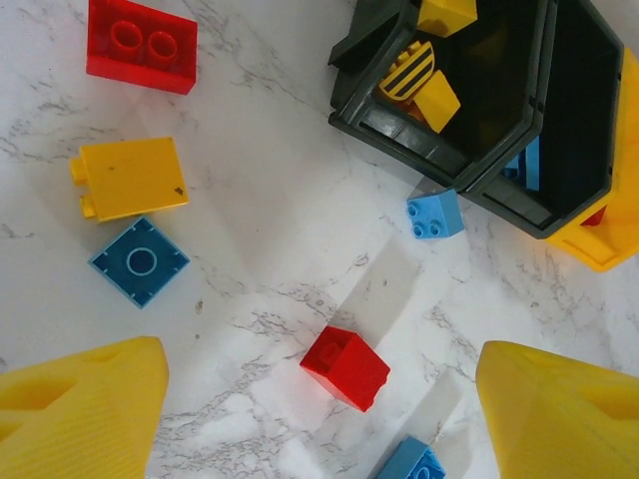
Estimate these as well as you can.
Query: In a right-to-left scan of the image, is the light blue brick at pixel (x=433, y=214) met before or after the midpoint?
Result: before
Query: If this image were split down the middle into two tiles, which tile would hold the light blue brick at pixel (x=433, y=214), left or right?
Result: right
